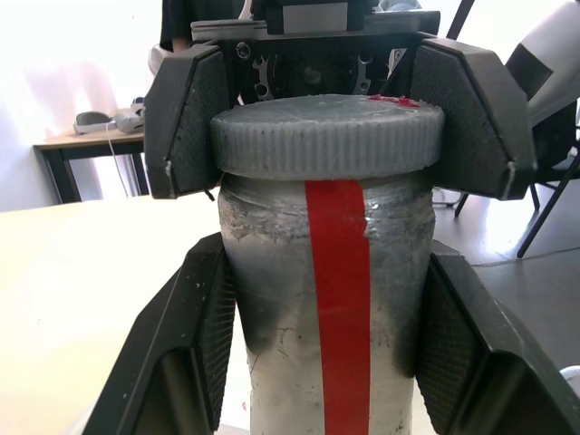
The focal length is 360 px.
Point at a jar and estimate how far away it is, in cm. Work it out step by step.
Pixel: (325, 308)
Edges: (230, 265), (427, 265)
Span in pixels = 427 - 230 = 197 px
Real span ~ 4.1 cm
Depth = focal length * real span / span in pixels = 360 * 4.1 / 197 = 7.5 cm
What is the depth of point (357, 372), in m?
0.074
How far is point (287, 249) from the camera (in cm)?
6.6
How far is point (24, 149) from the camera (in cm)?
101.8
